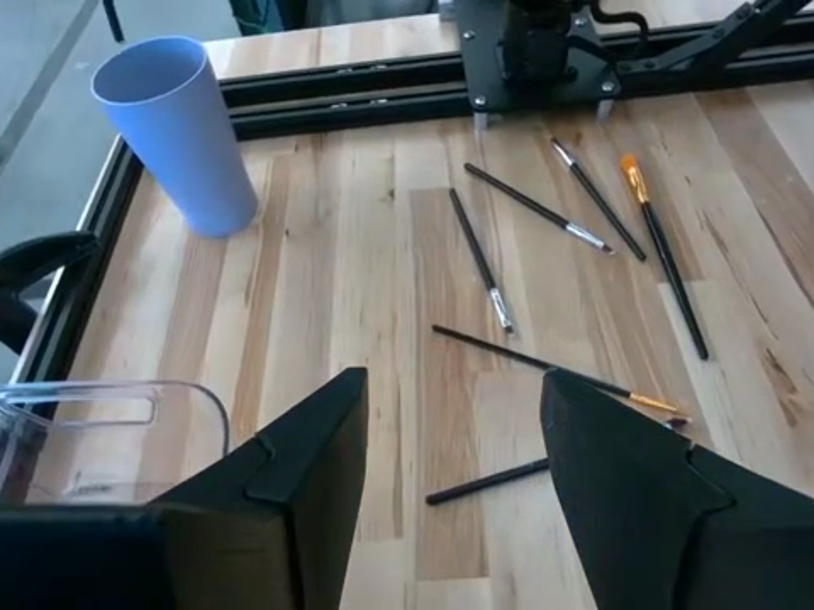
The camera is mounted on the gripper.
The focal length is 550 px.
Suppose the frame were flipped horizontally; would the thin dark paintbrush located at (630, 163) then be leftward of the thin black paintbrush located at (457, 202)?

yes

If you cut the photo in half but wanted to keep the thin dark paintbrush located at (630, 163), which half would you throw away, left or right?

left

